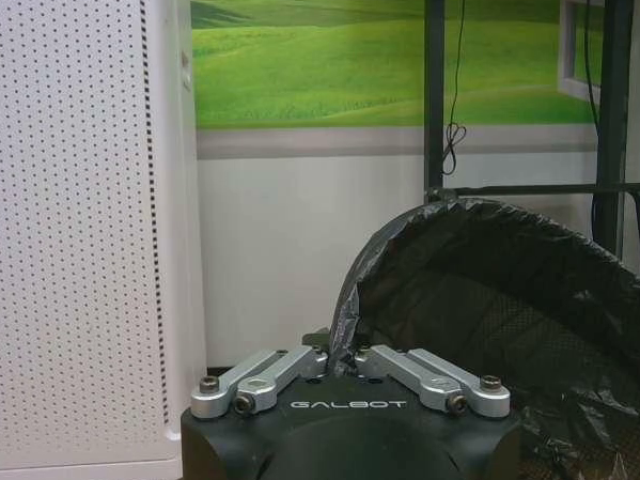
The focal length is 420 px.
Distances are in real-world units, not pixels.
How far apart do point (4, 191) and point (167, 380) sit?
1.402 feet

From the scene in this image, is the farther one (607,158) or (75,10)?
(607,158)

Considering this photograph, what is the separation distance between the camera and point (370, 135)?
1.26 meters

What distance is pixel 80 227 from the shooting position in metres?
0.71

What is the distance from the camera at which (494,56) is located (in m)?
1.26

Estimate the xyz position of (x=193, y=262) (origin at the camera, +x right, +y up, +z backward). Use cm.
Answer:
(-27.6, -5.0, -91.5)

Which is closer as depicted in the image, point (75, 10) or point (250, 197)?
point (75, 10)

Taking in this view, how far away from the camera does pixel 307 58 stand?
1226 millimetres

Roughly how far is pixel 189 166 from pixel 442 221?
2.500ft

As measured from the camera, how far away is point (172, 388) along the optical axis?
763 millimetres

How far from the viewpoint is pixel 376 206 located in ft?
4.21

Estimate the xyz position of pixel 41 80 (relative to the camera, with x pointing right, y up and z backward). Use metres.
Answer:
(-0.464, 0.265, -0.688)

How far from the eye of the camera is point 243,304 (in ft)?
4.21

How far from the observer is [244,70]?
121.6cm

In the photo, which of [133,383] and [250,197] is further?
[250,197]

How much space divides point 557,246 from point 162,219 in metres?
0.64

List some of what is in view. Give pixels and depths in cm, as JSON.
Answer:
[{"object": "trash bin", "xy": [504, 303], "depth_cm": 28.8}]

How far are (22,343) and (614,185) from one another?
1302mm
